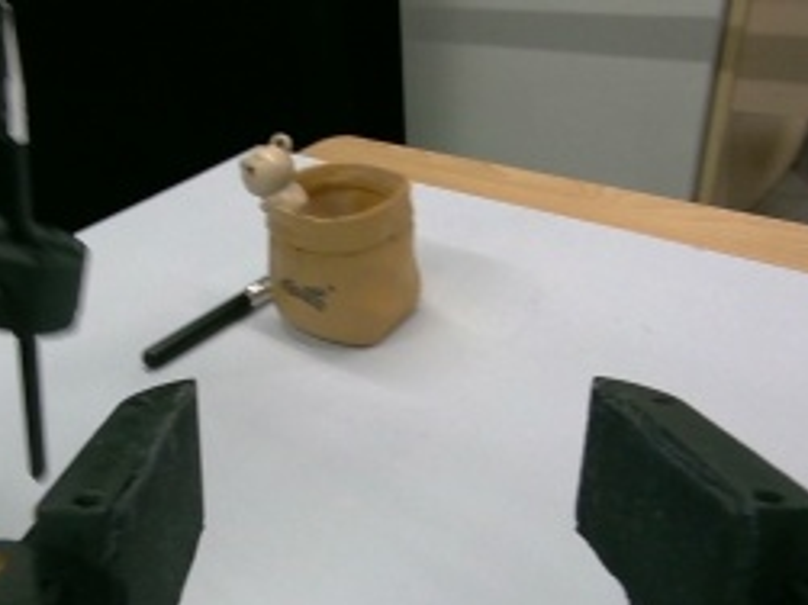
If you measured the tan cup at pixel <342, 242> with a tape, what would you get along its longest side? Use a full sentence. The longest visible dimension of the tan cup at pixel <342, 242> is 10.3 centimeters.
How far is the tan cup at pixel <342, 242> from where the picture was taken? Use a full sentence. The distance from the camera to the tan cup at pixel <342, 242> comes out to 34.0 centimeters.
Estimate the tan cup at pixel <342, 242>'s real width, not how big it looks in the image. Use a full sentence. To grasp the tan cup at pixel <342, 242>, the gripper must open about 7.3 centimeters.
